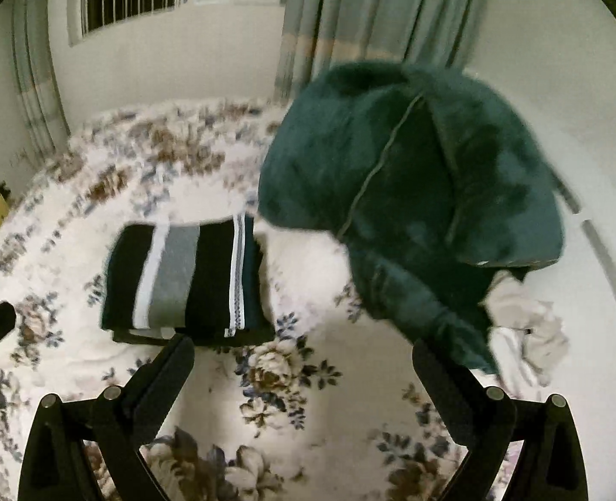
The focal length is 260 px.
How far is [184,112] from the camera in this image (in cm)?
75.5

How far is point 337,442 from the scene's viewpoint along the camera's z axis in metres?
0.274

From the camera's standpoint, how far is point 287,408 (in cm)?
29.7

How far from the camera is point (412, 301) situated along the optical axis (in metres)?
0.384

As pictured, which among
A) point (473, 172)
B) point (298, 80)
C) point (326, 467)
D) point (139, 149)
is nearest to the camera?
point (326, 467)

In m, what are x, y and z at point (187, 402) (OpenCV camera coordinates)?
(-0.156, 0.197, 0.275)

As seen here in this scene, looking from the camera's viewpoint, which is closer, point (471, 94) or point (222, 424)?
point (222, 424)

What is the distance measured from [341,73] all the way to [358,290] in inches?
20.74

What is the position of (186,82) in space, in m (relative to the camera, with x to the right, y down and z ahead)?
(-0.555, -0.772, 0.938)

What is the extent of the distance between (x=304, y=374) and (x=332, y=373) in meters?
0.039

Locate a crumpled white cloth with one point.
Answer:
(527,325)

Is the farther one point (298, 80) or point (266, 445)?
point (298, 80)

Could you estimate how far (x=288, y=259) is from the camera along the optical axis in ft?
1.452

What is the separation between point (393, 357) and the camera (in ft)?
1.193

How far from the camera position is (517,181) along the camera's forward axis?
33.8 cm

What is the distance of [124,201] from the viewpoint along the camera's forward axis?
0.466 metres

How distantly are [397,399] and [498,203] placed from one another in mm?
356

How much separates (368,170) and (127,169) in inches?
22.70
